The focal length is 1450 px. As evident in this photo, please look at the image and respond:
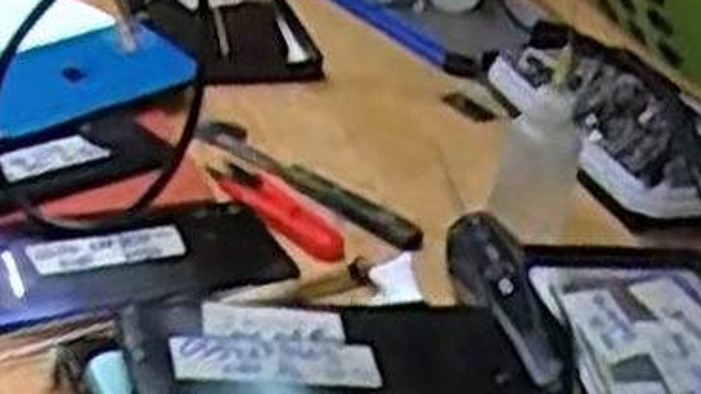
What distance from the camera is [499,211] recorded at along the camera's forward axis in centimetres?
68.1

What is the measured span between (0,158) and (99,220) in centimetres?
5.8

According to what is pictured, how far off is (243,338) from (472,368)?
89mm

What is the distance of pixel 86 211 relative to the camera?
0.663m

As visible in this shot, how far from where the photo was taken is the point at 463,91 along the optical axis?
822 mm

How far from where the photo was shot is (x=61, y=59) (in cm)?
74.6

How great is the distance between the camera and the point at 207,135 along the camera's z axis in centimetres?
73.8

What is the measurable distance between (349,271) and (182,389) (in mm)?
159

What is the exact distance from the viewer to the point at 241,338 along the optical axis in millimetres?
539

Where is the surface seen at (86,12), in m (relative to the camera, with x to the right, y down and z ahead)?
(-0.138, -0.097, 0.754)

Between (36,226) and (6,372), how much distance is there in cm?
10.4

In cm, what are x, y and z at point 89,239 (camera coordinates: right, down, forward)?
(-11.6, 1.9, 63.8)

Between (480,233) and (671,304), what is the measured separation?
93mm

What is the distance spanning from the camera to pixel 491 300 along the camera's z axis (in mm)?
601

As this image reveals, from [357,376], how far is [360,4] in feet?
1.350

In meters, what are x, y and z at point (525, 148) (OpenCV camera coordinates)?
(0.079, -0.022, 0.678)

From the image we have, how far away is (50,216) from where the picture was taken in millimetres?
657

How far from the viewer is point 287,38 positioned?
2.606 ft
